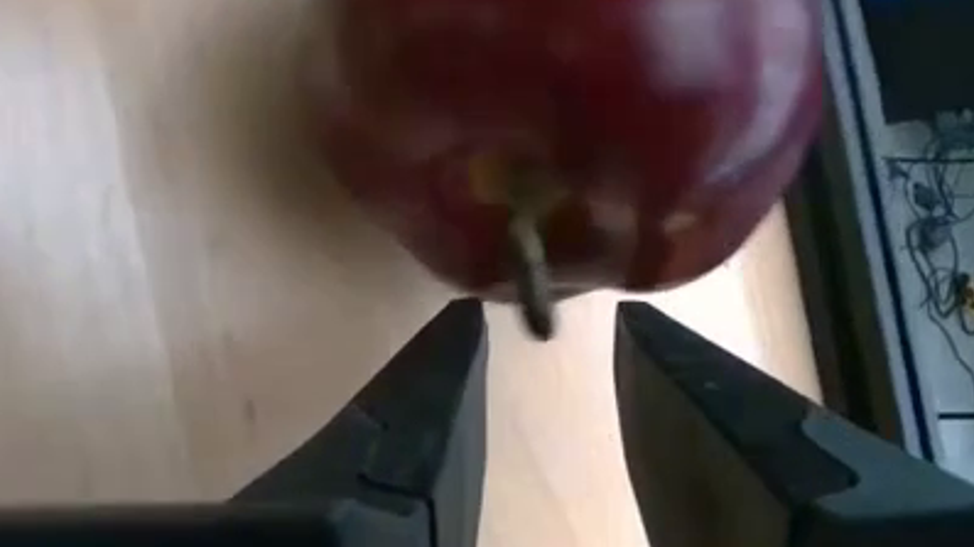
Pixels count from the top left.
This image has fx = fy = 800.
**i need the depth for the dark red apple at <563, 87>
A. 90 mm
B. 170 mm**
A

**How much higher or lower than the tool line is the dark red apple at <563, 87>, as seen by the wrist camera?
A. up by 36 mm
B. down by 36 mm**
A

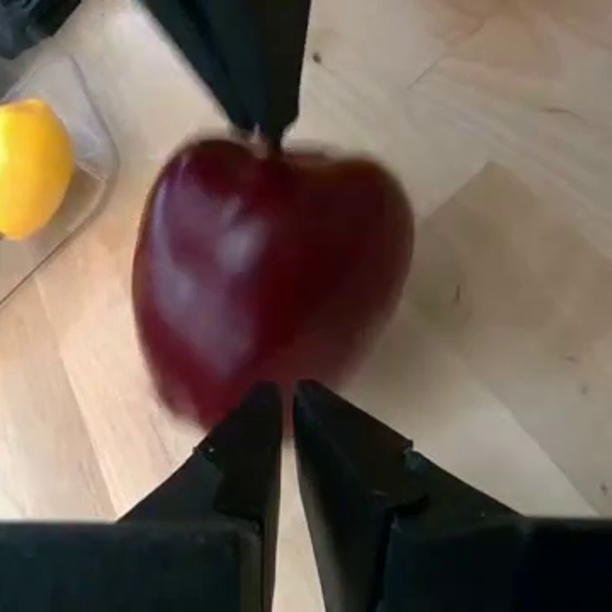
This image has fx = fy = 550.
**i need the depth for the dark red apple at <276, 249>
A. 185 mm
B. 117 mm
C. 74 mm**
B

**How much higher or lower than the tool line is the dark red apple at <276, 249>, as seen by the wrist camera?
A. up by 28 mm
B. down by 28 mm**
A

